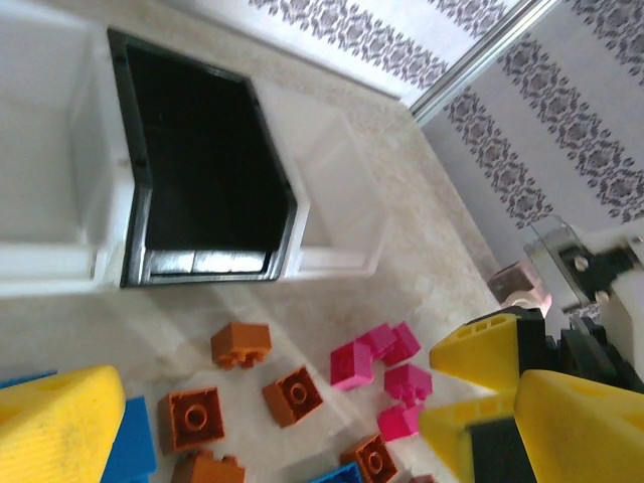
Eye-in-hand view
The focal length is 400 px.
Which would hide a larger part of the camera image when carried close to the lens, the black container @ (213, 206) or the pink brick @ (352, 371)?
the black container
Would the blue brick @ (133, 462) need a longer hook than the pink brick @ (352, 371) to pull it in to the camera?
no
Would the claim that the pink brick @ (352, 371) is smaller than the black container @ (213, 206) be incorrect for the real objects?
no
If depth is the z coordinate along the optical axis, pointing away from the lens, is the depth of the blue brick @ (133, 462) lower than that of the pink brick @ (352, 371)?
yes
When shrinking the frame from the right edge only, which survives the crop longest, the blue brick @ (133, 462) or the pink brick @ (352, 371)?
the blue brick
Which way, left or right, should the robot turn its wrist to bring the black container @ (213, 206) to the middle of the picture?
left
